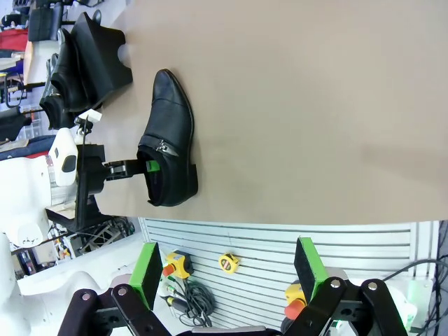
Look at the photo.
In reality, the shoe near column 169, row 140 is 10.5 cm wide.
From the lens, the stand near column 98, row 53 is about 53.2 cm away.
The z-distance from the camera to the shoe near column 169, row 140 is 46.7 cm.
